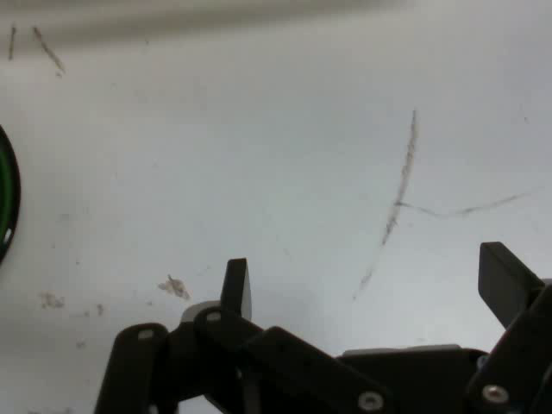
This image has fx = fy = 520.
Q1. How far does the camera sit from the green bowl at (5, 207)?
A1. It's 308 mm away.

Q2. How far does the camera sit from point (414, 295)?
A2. It's 328 mm away.

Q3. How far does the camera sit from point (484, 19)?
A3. It's 387 mm away.

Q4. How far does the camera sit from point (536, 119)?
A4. It's 368 mm away.

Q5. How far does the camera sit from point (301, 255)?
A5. It's 330 mm away.

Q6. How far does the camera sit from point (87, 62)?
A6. It's 354 mm away.

